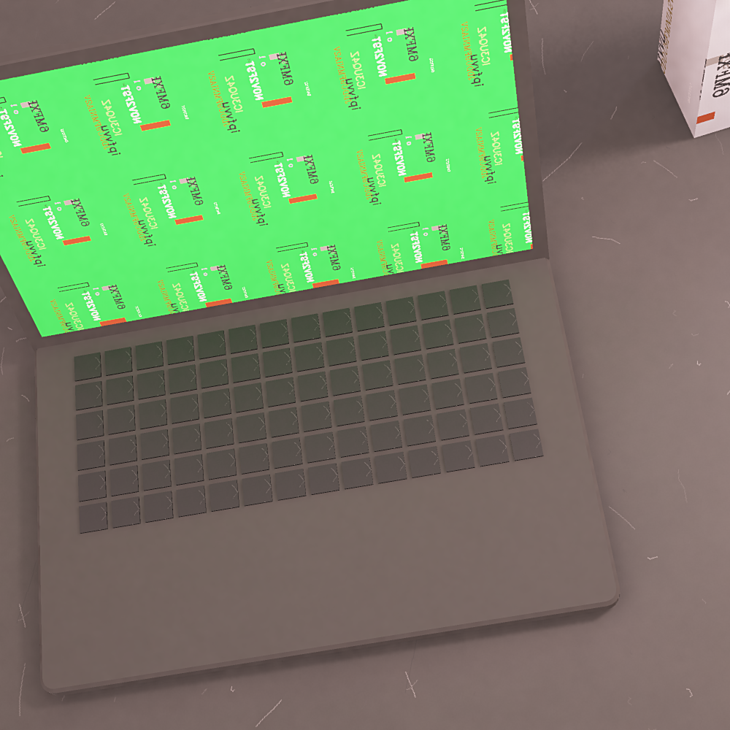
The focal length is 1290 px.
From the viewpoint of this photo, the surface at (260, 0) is 0.879 m away.
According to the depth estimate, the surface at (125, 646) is 0.694 m from the camera.
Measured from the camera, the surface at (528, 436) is 0.709 m away.
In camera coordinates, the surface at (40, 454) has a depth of 0.748 m.
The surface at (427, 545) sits 0.693 m from the camera.
